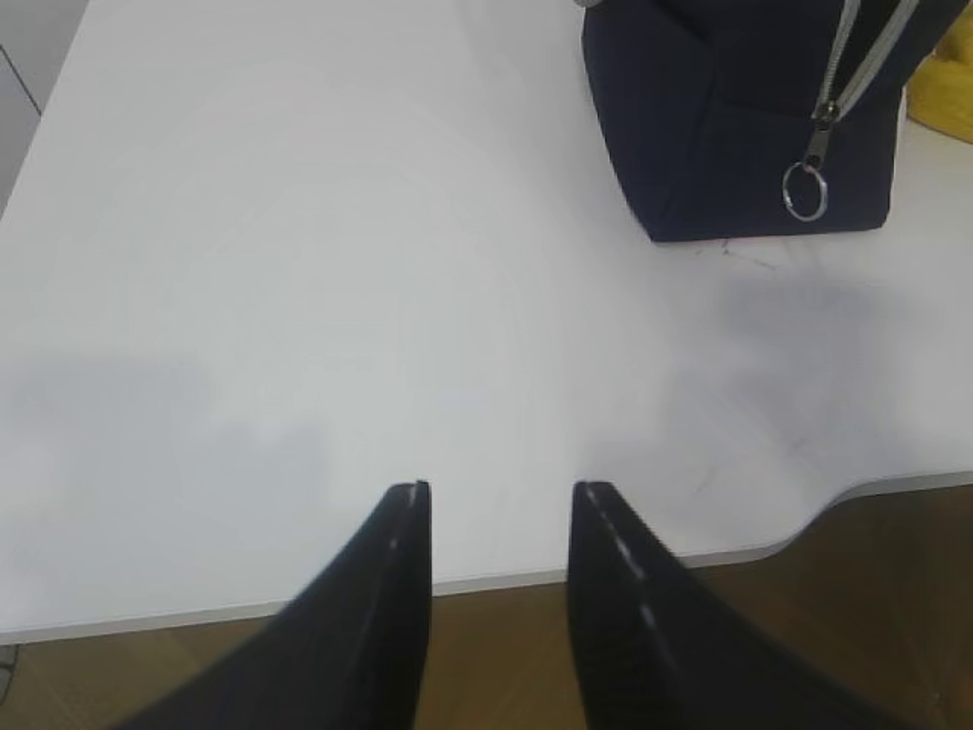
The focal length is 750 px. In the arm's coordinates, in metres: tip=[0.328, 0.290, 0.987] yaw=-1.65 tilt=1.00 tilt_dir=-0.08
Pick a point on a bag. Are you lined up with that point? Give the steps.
Bag: pixel (721, 95)
Going straight down, the gripper lands: below the image
Offset right in the image ≈ 0.108 m
Offset up in the image ≈ 0.268 m
Image right, in the arm's axes = (cos(yaw), sin(yaw)) = (cos(-1.65), sin(-1.65)) = (-0.079, -0.997)
Image up, in the arm's axes = (-sin(yaw), cos(yaw)) = (0.997, -0.079)
Move = offset right * image right + offset up * image up = 0.108 * (-0.079, -0.997) + 0.268 * (0.997, -0.079) = (0.259, -0.129) m
Target = tip + move = (0.328, 0.290) + (0.259, -0.129) = (0.587, 0.161) m
Distance to move = sqrt(0.259^2 + (-0.129)^2) = 0.289 m
Lined up (within 0.02 m)? 0.289 >= 0.02, so no
